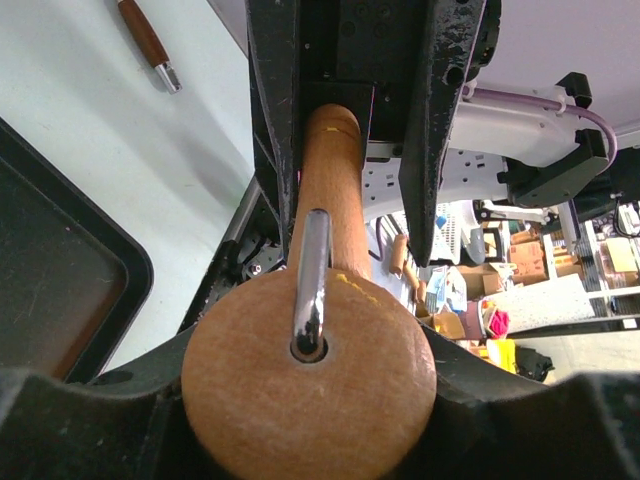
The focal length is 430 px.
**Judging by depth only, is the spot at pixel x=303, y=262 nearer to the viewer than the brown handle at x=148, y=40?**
yep

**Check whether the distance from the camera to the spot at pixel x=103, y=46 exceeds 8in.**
yep

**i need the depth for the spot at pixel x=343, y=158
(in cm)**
~17.2cm

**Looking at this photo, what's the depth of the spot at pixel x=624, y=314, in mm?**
~3853mm

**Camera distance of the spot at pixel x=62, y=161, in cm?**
~41.1cm

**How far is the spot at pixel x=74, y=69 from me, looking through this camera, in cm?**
~43.9cm

